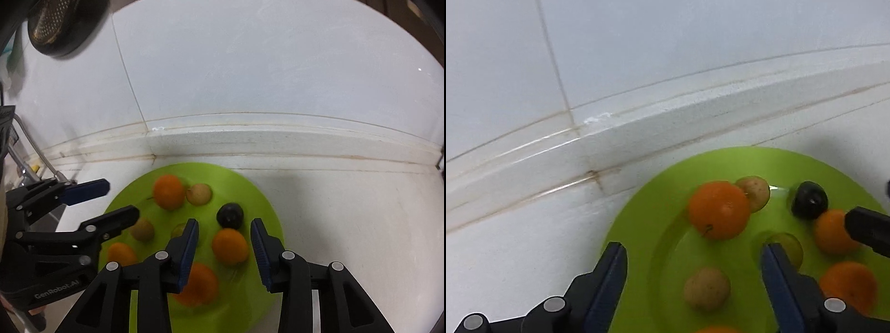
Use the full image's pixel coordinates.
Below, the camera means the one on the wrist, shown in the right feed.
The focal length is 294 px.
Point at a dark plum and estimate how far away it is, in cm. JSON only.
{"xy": [810, 201], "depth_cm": 19.5}
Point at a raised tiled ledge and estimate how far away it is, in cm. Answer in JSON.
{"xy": [679, 117], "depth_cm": 24.8}
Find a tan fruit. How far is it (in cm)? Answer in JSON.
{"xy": [707, 288], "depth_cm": 15.9}
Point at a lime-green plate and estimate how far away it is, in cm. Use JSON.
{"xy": [640, 232], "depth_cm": 19.2}
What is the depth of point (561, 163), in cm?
22.4
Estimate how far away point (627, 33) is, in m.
0.187
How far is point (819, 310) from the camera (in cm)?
7.4
